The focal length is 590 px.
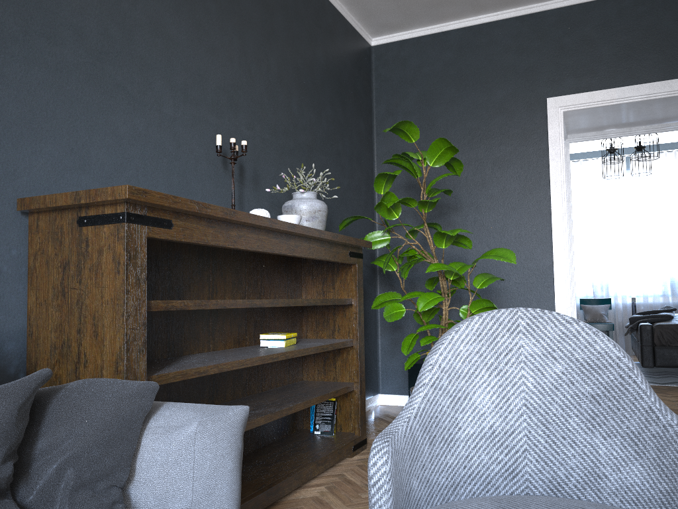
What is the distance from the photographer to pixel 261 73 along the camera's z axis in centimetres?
325

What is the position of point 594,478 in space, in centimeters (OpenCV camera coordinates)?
(54, 45, 124)

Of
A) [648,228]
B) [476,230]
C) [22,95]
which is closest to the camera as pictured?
[22,95]

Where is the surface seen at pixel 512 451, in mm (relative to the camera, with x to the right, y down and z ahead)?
(383, 414, 1299)

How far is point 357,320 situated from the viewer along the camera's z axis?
10.7 feet

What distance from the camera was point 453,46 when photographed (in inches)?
182

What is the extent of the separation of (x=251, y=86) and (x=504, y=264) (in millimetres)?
2308

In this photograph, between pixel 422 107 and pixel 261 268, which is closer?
pixel 261 268

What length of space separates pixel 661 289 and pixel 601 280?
2.47 feet

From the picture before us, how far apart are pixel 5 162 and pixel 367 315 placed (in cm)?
311

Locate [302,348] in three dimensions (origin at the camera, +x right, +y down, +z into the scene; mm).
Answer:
(-170, 397, 2762)

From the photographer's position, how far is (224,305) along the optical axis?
7.14 feet

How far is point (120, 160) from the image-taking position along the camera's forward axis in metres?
2.26

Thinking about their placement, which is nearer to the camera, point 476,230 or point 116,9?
point 116,9

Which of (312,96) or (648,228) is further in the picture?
(648,228)

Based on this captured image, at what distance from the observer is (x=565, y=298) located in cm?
416

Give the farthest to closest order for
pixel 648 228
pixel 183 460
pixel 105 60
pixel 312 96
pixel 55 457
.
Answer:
pixel 648 228 → pixel 312 96 → pixel 105 60 → pixel 183 460 → pixel 55 457

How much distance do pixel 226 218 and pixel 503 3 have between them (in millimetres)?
3290

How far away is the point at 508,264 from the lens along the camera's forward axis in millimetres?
4364

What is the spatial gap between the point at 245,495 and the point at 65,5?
1906 millimetres

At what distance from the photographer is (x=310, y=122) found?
149 inches

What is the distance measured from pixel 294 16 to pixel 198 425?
3050 millimetres

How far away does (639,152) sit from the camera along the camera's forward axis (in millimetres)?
6945
